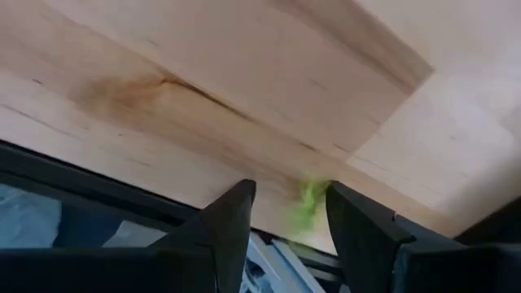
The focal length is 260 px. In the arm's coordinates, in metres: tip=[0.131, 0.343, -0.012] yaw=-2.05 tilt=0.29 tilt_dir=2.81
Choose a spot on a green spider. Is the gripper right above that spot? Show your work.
Green spider: pixel (308, 204)
Going straight down, the gripper lands at: (292, 190)
Error right in the image ≈ 0.008 m
Error up in the image ≈ -0.008 m
Image right, in the arm's axes = (cos(yaw), sin(yaw)) = (cos(-2.05), sin(-2.05)) = (-0.461, -0.887)
Image up, in the arm's axes = (-sin(yaw), cos(yaw)) = (0.887, -0.461)
Move = error right * image right + error up * image up = 0.008 * (-0.461, -0.887) + (-0.008) * (0.887, -0.461) = (-0.011, -0.003) m
New position = tip + move = (0.131, 0.343) + (-0.011, -0.003) = (0.120, 0.340) m
Distance to move = sqrt((-0.011)^2 + (-0.003)^2) = 0.011 m
Lined up (within 0.02 m)? 0.011 < 0.02, so yes
